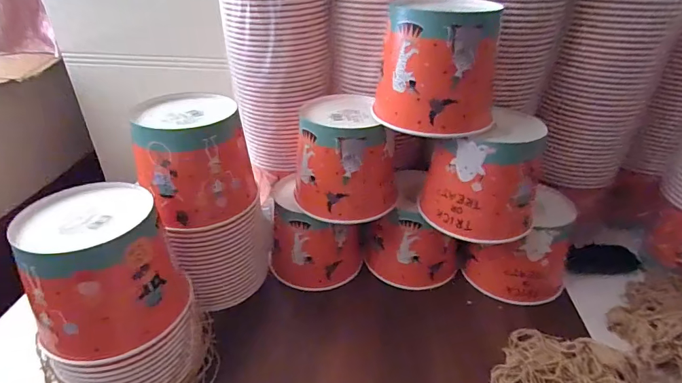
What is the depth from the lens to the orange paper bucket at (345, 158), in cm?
57.7
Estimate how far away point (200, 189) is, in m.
0.487
